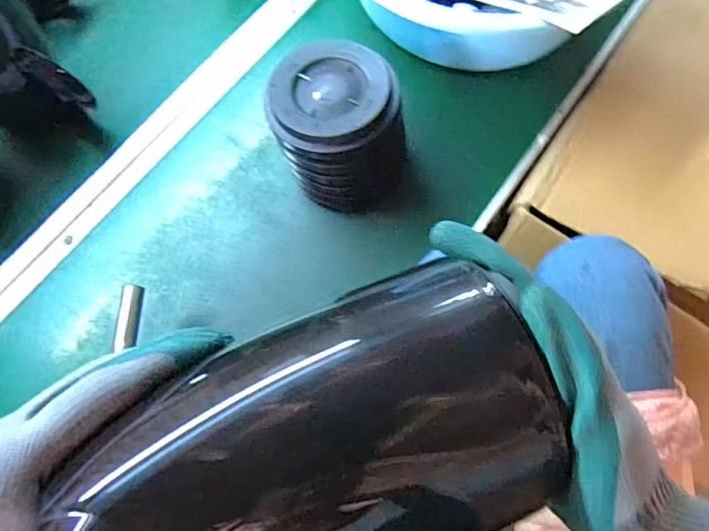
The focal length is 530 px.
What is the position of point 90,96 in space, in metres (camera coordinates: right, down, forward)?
(-0.269, -0.175, 0.576)

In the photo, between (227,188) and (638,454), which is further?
(227,188)

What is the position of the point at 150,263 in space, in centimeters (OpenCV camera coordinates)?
(-20.7, -0.3, 57.4)

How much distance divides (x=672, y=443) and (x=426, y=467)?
9.31 inches

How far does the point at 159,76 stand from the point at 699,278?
0.630m

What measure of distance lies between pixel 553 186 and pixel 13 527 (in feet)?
1.658

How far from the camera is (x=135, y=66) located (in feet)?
2.120

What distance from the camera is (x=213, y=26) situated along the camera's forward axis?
27.13 inches

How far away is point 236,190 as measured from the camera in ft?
1.946

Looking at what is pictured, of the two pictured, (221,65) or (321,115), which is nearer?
(321,115)

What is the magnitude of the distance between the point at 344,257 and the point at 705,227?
377 mm

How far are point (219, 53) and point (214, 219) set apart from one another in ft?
0.709

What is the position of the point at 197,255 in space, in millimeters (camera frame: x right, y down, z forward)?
(-161, -11, 576)

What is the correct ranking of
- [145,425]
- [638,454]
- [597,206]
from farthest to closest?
[597,206] → [145,425] → [638,454]

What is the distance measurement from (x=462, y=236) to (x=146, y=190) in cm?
44.5

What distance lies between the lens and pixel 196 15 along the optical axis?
0.694m

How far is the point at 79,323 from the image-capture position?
1.853 ft

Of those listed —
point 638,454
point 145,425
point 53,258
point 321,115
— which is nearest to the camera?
point 638,454

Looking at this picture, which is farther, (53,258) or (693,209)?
(53,258)

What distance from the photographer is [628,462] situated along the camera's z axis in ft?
0.643

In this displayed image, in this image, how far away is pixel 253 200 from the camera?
588 mm

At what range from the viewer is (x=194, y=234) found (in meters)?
0.583

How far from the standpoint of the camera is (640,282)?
399 mm
